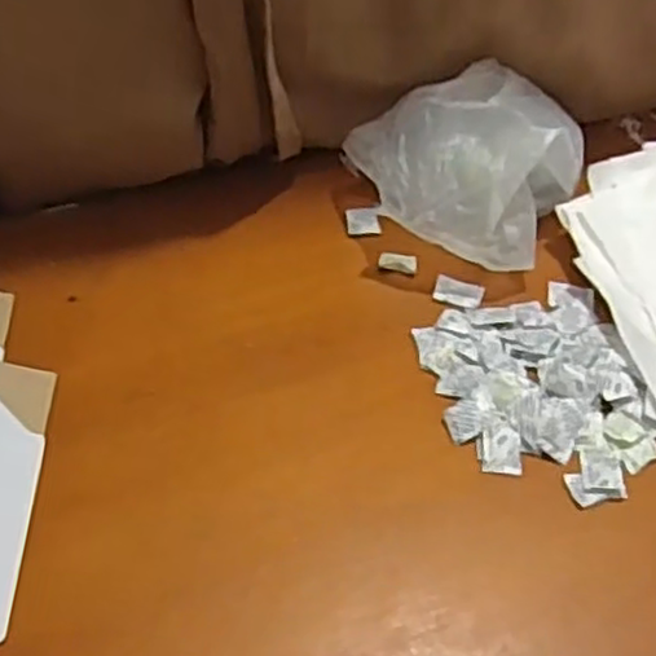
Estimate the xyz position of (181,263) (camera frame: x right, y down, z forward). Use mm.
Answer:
(-131, -58, 806)

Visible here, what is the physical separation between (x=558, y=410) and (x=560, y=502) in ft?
0.23

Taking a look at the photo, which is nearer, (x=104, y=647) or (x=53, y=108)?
(x=104, y=647)

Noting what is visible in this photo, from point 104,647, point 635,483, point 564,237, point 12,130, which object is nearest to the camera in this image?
point 104,647

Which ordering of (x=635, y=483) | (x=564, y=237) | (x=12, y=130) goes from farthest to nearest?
(x=564, y=237), (x=12, y=130), (x=635, y=483)

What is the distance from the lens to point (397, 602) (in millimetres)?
585

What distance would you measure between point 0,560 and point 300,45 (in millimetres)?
452

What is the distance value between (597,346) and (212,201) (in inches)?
15.03

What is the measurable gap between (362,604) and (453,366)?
20.8 cm

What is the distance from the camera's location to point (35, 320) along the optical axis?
2.428 feet

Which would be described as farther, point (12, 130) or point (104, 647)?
point (12, 130)

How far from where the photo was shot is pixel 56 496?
642 millimetres

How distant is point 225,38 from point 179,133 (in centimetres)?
10.4

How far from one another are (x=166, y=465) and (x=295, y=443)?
0.10 m

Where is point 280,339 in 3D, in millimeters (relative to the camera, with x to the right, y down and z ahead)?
(-40, 10, 749)

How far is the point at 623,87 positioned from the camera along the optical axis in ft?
2.79

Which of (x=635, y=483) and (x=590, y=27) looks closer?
(x=635, y=483)

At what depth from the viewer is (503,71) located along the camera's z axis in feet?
2.56

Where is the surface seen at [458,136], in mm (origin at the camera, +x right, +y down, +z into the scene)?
(109, -159, 741)

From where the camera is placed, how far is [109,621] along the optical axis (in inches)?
23.28

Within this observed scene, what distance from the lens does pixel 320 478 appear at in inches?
26.05

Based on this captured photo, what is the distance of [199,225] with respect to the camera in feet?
2.75

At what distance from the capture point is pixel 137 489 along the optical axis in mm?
657
